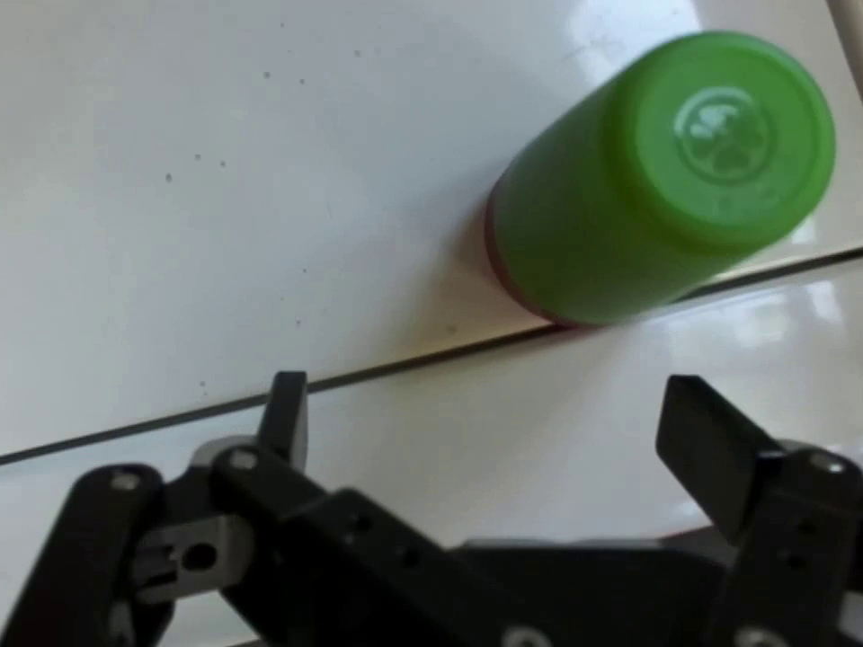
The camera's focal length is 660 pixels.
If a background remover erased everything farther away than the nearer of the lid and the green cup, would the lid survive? no
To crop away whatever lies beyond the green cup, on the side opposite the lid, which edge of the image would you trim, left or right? right
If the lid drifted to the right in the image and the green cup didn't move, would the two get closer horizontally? yes
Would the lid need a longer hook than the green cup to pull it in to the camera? yes
